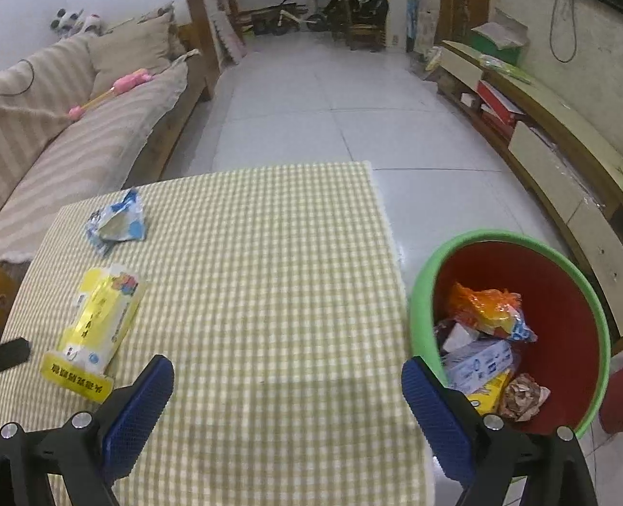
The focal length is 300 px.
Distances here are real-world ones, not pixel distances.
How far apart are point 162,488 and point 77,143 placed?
3.501 feet

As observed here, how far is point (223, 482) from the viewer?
0.168m

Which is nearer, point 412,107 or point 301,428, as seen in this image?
point 301,428

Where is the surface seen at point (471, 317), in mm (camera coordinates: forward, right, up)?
(327, 204, -76)

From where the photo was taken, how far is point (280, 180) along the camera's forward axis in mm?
381

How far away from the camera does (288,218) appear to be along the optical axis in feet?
1.100

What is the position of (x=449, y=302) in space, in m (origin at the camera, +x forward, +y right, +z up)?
(0.336, 0.173, -0.058)

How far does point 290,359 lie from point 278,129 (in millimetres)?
1342

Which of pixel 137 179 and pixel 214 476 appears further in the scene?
pixel 137 179

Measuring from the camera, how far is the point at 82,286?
255 mm

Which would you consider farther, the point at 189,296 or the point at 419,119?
the point at 419,119

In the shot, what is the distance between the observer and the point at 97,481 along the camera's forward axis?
3.5cm

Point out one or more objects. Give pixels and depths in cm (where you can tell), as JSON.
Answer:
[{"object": "box", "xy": [101, 320], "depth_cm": 22.5}, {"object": "bin", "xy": [594, 311]}]

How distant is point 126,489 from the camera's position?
0.497 ft

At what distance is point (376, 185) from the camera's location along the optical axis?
367 mm

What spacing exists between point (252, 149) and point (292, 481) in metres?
1.281

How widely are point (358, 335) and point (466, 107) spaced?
1.727 m

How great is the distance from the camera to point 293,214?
34.0cm
